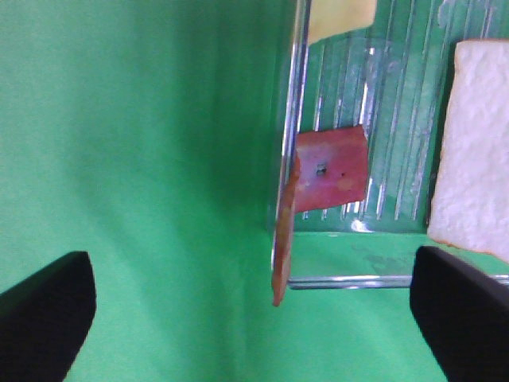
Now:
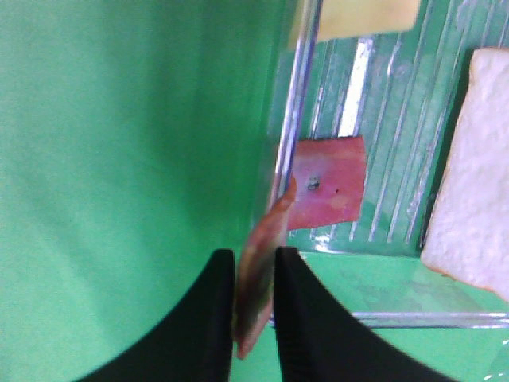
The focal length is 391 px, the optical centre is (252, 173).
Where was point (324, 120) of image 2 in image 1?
[327, 113]
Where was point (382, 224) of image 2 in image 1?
[388, 203]
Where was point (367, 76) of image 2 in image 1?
[362, 72]
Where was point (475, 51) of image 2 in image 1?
[458, 43]
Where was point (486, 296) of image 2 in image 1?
[487, 261]
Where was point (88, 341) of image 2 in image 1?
[133, 318]
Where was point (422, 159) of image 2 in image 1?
[420, 143]
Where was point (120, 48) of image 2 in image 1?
[150, 63]
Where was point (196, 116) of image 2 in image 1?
[216, 116]
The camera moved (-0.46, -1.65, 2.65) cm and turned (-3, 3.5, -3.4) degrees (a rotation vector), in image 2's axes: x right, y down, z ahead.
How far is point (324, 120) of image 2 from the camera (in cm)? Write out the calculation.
Match in image 1: (327, 113)
Lens distortion: small
With the camera's turn undone = (327, 113) rotated by (3, -3.5, 3.4) degrees = (307, 96)
Parallax in y = 96 - 120 = -24 px
Pixels from centre = 96 - 173 = -77 px
Depth = (focal length · move down - pixels from centre · move ahead) / parallax = (391 · (-1.65) - (-77) · 2.65) / (-24) = (-645.15 - (-204.05)) / (-24) = -441.1 / (-24) = 18.4 cm
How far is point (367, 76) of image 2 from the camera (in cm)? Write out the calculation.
Match in image 1: (362, 72)
Lens distortion: small
With the camera's turn undone = (362, 72) rotated by (3, -3.5, 3.4) degrees = (344, 58)
Parallax in x = 344 - 367 = -23 px
Pixels from centre = 344 - 252 = 92 px
Depth = (focal length · move right - pixels from centre · move ahead) / parallax = (391 · (-0.46) - 92 · 2.65) / (-23) = (-179.86 - 243.8) / (-23) = -423.66 / (-23) = 18.4 cm
